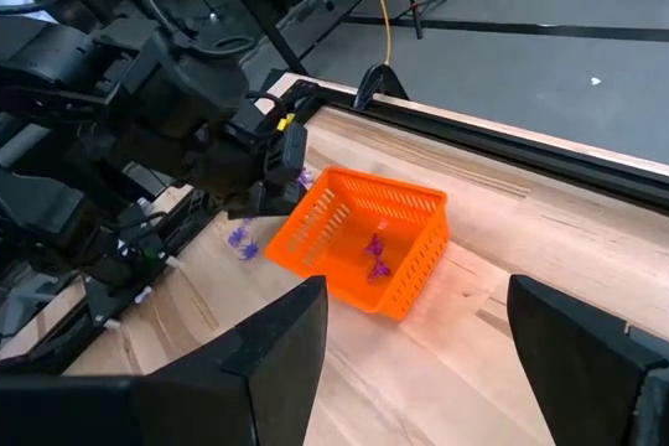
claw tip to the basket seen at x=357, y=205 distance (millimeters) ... 325
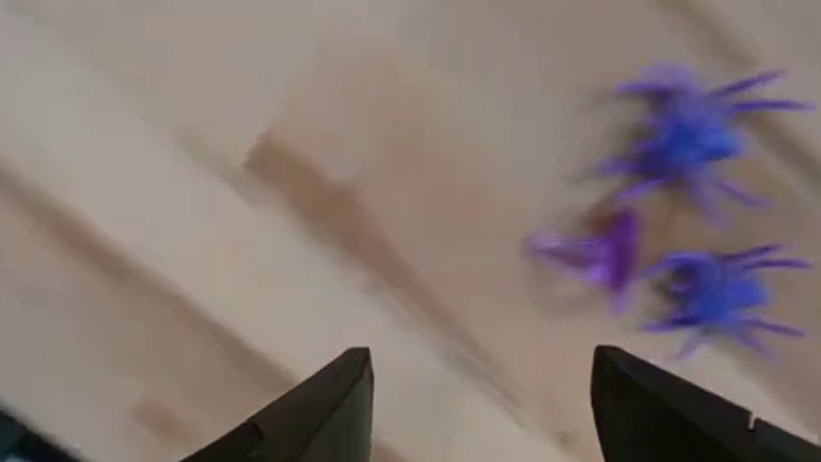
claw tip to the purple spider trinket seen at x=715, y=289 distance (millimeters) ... 54
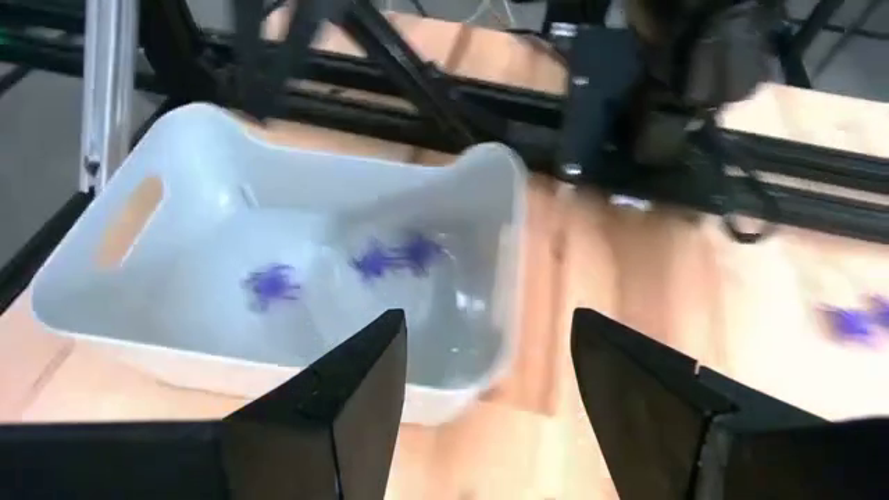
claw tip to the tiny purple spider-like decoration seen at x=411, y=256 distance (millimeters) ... 185
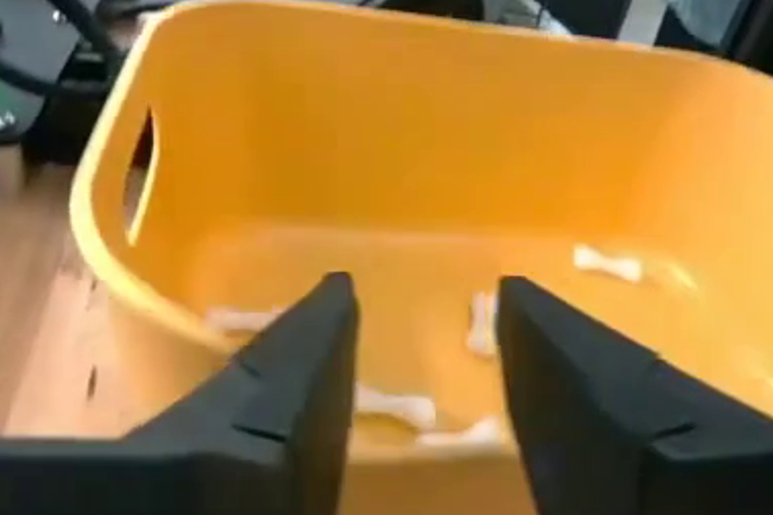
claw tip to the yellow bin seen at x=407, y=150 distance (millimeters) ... 117
